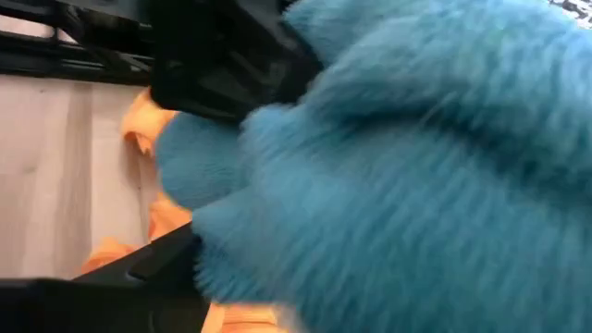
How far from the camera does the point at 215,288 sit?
7.4 centimetres

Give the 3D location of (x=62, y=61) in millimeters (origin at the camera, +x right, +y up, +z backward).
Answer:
(-324, 147, -409)

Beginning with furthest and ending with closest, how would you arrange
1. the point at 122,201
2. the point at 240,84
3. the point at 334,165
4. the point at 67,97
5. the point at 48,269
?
the point at 67,97 → the point at 122,201 → the point at 48,269 → the point at 240,84 → the point at 334,165

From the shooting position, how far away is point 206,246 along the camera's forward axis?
79mm

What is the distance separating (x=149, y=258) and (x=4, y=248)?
274 mm

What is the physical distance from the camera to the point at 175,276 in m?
0.069

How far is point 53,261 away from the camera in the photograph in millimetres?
248

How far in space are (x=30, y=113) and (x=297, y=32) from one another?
0.413 metres

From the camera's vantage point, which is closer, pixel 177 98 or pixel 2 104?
pixel 177 98

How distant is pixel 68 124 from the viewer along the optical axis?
355 millimetres

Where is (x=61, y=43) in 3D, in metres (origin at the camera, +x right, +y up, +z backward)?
(-0.341, 0.181, -0.428)

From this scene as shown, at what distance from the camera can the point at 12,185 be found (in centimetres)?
28.0

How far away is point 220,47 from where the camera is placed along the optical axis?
87 mm

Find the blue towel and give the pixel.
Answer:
[416, 157]

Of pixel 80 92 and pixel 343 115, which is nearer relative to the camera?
pixel 343 115

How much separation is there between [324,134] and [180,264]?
0.149 feet

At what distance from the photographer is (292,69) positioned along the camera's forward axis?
0.238ft

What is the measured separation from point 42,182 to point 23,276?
9.9cm
